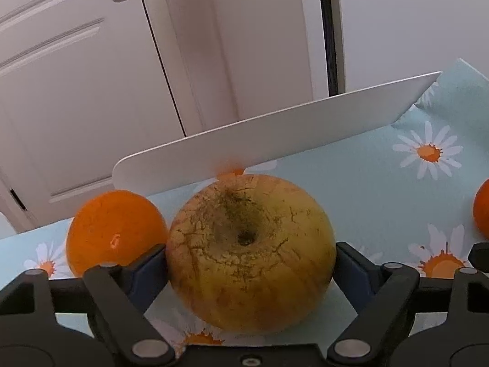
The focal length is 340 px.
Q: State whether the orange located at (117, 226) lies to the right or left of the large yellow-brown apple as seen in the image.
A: Left.
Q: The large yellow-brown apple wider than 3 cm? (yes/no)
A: Yes.
